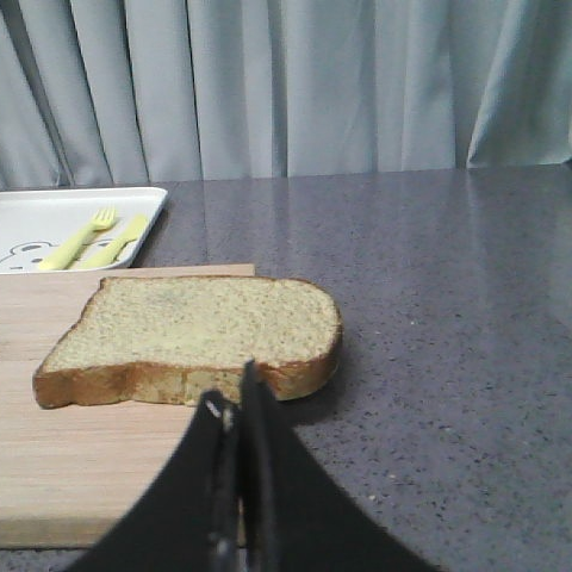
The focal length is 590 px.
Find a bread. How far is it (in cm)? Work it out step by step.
Position in the image: (207, 335)
Opposite edges: (56, 343), (342, 335)
Apparent span = √((342 − 56)² + (343 − 335)²) = 286 px
True span ≈ 14.1 cm
Distance = focal length × true span ÷ apparent span = 590 × 14.1 ÷ 286 = 29.1 cm
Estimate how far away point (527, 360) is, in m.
0.316
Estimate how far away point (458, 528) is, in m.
0.214
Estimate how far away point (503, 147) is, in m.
0.731
